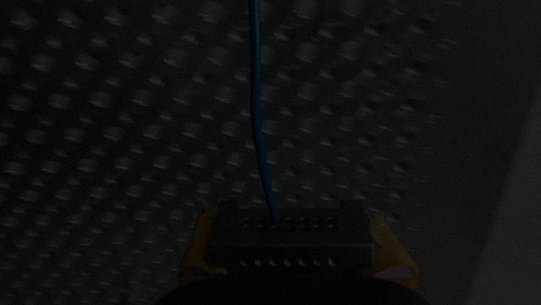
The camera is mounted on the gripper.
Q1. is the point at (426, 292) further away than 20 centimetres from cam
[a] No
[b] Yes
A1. b

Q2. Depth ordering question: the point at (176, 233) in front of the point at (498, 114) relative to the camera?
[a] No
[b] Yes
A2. a

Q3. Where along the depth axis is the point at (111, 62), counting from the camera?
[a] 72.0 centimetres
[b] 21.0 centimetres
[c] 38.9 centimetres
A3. b

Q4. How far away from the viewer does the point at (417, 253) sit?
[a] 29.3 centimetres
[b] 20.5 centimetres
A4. a

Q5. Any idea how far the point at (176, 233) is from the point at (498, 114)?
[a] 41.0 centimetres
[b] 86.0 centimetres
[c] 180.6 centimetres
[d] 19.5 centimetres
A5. d

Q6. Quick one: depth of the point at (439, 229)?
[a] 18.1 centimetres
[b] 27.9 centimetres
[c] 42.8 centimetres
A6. b

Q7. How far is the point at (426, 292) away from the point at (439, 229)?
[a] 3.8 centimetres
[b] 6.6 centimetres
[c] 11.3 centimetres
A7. b

